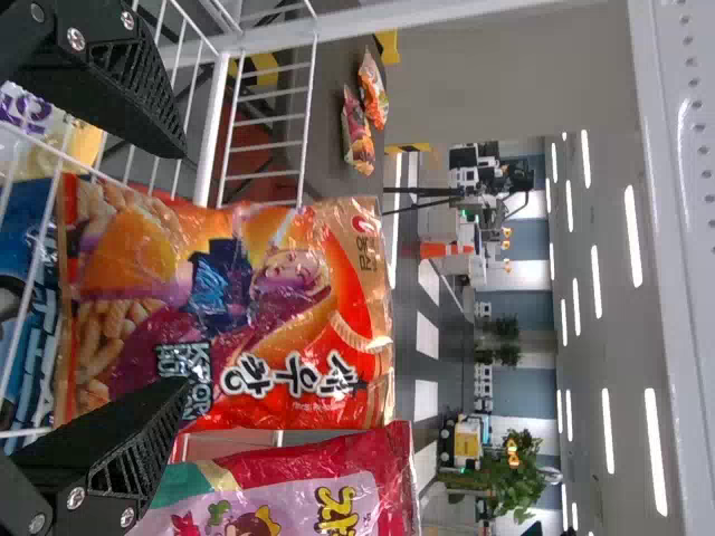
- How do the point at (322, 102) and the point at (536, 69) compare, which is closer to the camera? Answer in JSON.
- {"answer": "point at (322, 102)"}
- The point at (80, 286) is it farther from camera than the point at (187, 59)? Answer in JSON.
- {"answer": false}
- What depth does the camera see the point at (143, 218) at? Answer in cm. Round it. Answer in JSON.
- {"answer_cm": 27}
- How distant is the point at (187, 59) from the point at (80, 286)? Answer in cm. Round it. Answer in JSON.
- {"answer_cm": 28}
